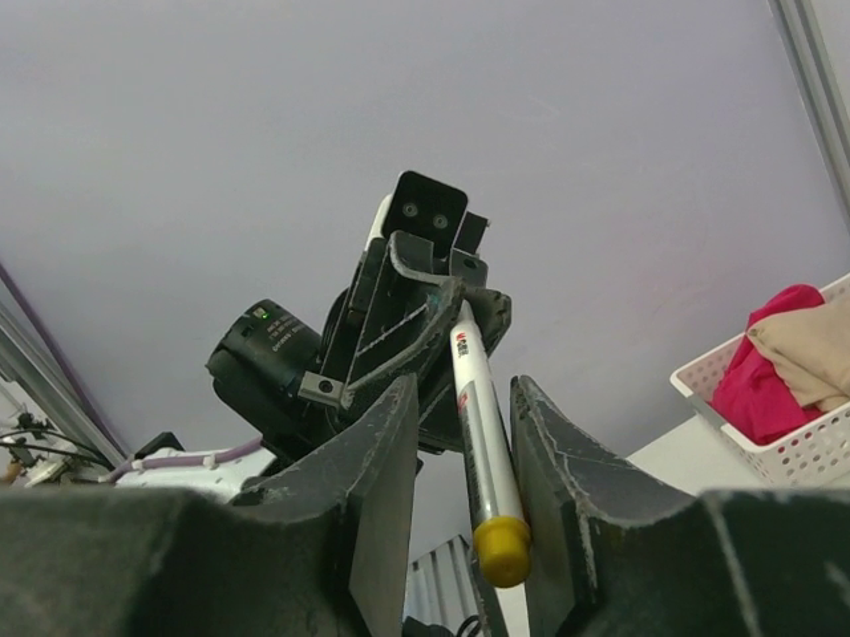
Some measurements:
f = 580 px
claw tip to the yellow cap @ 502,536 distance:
6cm
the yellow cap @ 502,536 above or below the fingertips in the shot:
below
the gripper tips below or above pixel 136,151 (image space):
below
